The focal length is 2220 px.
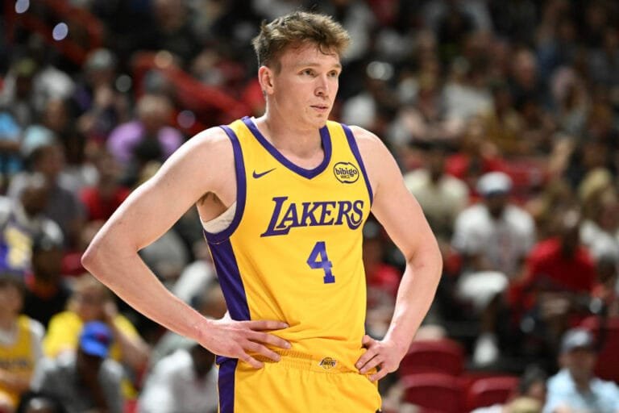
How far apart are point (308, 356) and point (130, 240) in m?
0.69

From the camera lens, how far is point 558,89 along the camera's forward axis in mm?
29656

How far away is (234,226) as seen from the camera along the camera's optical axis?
23.8ft

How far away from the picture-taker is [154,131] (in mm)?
21828

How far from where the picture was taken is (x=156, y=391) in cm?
1484

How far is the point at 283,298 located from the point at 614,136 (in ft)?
67.7

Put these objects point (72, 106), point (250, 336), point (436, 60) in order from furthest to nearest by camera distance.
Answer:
point (436, 60), point (72, 106), point (250, 336)

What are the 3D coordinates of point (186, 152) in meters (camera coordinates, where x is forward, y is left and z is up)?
(7.22, 0.40, 0.18)

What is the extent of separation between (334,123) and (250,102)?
56.3 ft

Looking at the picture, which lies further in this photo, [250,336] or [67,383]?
[67,383]

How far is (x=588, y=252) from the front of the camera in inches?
853

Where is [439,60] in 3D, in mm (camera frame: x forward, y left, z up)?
(30031, -1758, 1965)

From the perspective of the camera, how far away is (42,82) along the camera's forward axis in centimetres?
2364

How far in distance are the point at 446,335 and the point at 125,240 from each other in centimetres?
1210

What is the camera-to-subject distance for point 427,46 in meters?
28.4

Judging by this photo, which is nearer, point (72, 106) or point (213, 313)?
point (213, 313)

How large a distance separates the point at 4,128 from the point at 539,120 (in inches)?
389

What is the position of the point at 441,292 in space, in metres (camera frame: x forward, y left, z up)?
(19.73, -1.17, -0.76)

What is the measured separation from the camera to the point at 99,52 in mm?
25422

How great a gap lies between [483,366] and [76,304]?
3545 millimetres

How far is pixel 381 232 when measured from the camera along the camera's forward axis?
20.9 meters

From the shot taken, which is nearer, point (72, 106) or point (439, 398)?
point (439, 398)

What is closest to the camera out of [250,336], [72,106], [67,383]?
[250,336]
